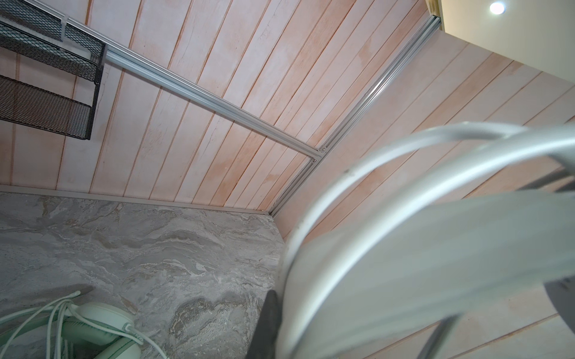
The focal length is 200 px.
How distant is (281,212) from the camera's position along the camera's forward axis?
104.2 centimetres

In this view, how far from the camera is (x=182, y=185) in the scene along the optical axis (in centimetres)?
71.2

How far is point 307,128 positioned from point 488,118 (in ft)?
1.774

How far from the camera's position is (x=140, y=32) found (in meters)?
0.416

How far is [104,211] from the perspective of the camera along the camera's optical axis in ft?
1.784

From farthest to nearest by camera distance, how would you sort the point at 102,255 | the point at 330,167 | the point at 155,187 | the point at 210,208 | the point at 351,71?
the point at 330,167 > the point at 210,208 > the point at 351,71 > the point at 155,187 > the point at 102,255

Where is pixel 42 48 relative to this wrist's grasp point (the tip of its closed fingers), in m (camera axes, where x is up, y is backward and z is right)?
(0.230, -0.187, -0.333)

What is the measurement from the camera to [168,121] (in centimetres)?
55.4

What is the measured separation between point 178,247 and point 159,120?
1.132ft

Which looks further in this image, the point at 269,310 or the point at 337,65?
the point at 337,65

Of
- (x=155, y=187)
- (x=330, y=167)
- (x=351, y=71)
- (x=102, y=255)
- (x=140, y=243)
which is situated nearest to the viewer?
(x=102, y=255)

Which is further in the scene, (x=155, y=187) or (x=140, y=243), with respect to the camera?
(x=155, y=187)

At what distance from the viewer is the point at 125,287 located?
1.514 feet

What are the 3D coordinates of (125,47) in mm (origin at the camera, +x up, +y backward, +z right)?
(258, -403, -311)

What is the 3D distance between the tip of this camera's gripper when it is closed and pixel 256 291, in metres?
0.642

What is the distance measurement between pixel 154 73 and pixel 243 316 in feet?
2.045

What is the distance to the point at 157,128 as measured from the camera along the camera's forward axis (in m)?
0.552

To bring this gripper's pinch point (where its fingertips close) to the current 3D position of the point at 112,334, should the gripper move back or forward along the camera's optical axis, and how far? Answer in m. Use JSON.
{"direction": "forward", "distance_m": 0.238}

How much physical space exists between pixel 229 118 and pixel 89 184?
426 mm

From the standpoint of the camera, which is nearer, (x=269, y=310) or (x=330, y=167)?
(x=269, y=310)

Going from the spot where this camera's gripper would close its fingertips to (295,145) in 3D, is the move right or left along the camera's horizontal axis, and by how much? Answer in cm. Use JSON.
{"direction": "right", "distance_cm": 5.3}

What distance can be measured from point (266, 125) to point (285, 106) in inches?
4.13

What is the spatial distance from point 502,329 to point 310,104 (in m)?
0.789

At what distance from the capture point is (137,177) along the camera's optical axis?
0.612m

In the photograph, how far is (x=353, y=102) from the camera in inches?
31.84

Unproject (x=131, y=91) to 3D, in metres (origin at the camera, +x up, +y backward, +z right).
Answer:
(0.206, -0.472, -0.352)

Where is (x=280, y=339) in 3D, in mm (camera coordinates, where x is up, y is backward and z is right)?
(-46, -64, 0)
